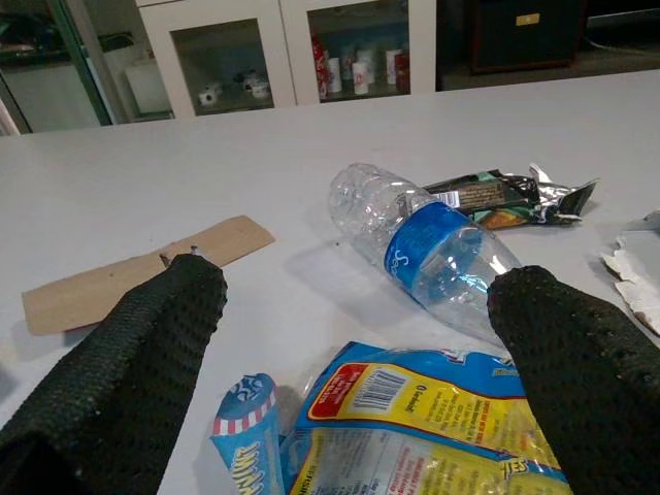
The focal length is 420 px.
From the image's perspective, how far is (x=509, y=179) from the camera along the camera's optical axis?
10.65 inches

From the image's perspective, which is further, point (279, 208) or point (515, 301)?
point (279, 208)

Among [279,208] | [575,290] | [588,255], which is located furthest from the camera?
[279,208]

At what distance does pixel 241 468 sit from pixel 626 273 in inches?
8.38

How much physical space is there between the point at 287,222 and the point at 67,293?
15.2 centimetres

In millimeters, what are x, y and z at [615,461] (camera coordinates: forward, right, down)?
(62, 43, 33)

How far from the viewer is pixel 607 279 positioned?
224 millimetres

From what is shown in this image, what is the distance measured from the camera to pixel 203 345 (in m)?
0.087

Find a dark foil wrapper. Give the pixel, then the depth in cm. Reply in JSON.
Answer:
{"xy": [509, 196], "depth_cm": 26.5}

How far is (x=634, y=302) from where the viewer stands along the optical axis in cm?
20.4

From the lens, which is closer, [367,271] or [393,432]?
[393,432]

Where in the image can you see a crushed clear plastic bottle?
[423, 254]

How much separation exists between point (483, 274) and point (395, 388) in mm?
77

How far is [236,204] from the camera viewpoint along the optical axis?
360mm

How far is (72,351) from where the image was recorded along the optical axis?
0.206ft

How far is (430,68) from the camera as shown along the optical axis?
945 millimetres

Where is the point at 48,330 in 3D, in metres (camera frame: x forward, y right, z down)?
(0.229, -0.154, 0.048)

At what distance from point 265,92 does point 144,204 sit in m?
0.764

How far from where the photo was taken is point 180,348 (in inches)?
3.00
